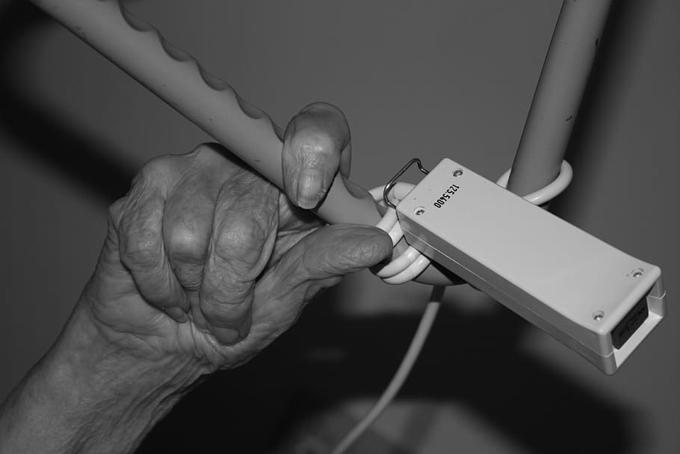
### Relative to the camera, is the spot at [102, 307] farther off than the white plastic housing at [533, 262]? Reply YES or NO.
YES.

### Could you work out the distance between the spot at [542, 262] and the white plastic housing at [533, 262], in mm?
4 mm.

### How far is the spot at [102, 307] to the spot at [113, 16], in mm?
187 mm.

